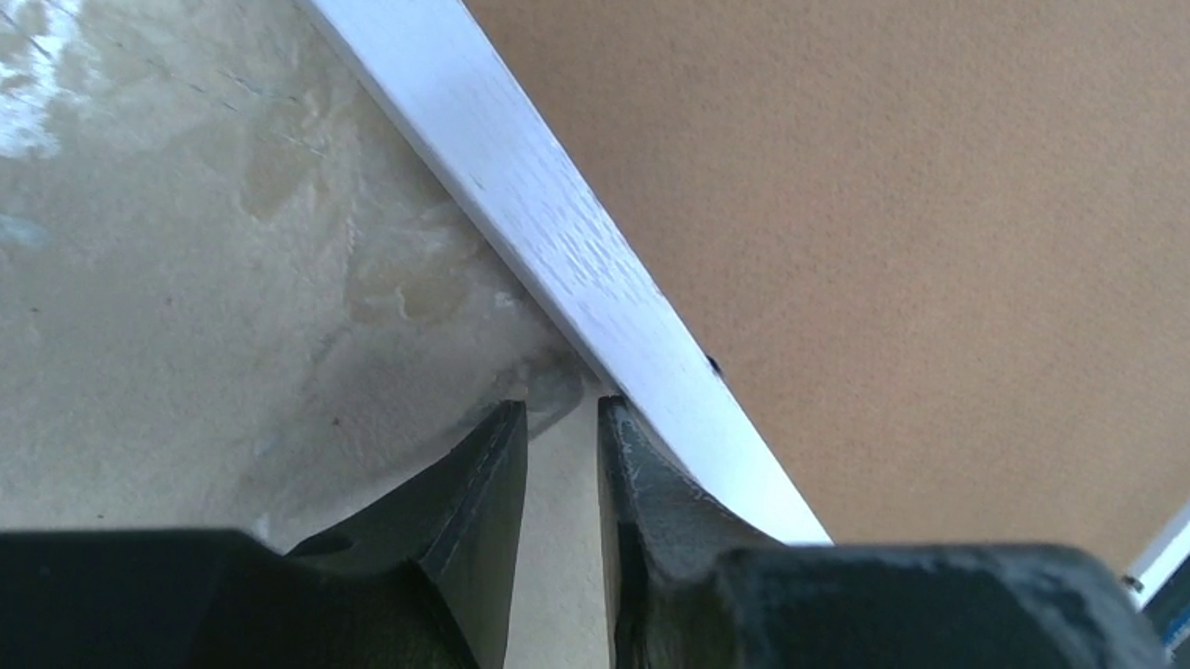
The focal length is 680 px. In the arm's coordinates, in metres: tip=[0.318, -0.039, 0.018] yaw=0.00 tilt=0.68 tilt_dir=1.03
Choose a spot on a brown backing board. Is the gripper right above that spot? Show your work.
Brown backing board: pixel (899, 119)
Where the gripper would land: (550, 398)
Gap right in the picture ≈ 0.080 m
Gap up in the picture ≈ 0.063 m
Picture right, in the arm's axes = (cos(yaw), sin(yaw)) = (cos(0.00), sin(0.00)) = (1.000, 0.000)
Picture up, in the arm's axes = (-sin(yaw), cos(yaw)) = (0.000, 1.000)
Move = gap right × picture right + gap up × picture up = 0.080 × (1.000, 0.000) + 0.063 × (0.000, 1.000) = (0.080, 0.063) m
Goal = tip + move = (0.318, -0.039) + (0.080, 0.063) = (0.398, 0.024) m
Distance to move = √(0.080² + 0.063²) = 0.102 m
Lined up (within 0.02 m)? 0.102 ≥ 0.02, so no
